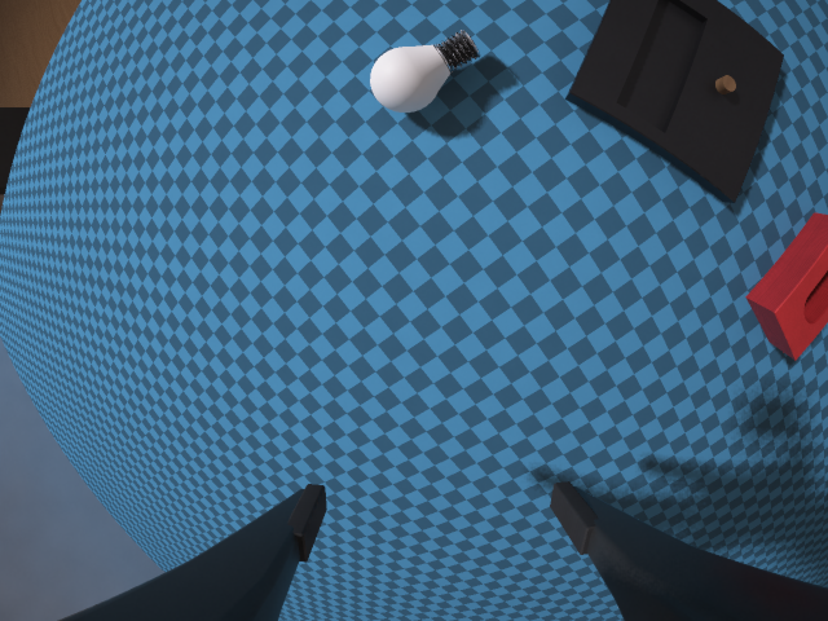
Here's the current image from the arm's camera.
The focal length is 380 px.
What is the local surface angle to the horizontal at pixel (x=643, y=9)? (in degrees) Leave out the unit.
0
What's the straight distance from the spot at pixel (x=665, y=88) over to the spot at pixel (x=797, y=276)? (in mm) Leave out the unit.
102
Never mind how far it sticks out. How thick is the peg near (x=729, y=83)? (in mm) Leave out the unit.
7
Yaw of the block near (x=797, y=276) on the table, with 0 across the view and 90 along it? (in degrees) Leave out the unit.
48
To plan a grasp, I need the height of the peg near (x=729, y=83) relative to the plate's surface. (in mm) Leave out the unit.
7
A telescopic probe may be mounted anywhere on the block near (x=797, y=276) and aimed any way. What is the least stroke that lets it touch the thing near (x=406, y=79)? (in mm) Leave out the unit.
164
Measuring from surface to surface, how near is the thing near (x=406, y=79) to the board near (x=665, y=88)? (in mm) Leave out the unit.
38
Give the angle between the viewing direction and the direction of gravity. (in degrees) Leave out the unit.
21
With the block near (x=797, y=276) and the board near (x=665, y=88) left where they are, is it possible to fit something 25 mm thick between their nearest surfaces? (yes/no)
yes
